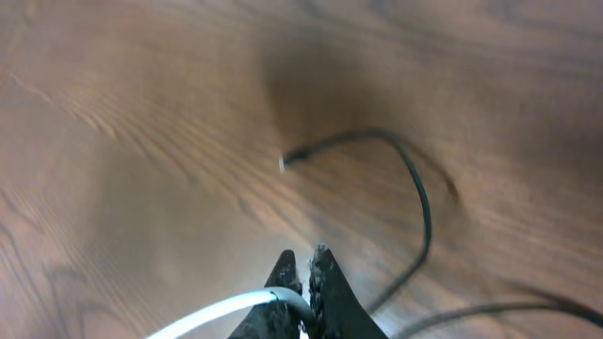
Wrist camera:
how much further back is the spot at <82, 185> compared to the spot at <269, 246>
~16.2 centimeters.
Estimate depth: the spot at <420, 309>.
~22.3 centimeters.
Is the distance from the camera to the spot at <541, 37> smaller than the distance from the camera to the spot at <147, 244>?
Yep.
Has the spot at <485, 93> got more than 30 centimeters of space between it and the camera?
Nope.
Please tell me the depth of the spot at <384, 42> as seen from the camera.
~28.0 centimeters.
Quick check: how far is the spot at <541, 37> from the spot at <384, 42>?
~11.6 centimeters.
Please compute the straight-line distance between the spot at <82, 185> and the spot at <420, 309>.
~47.8 centimeters.
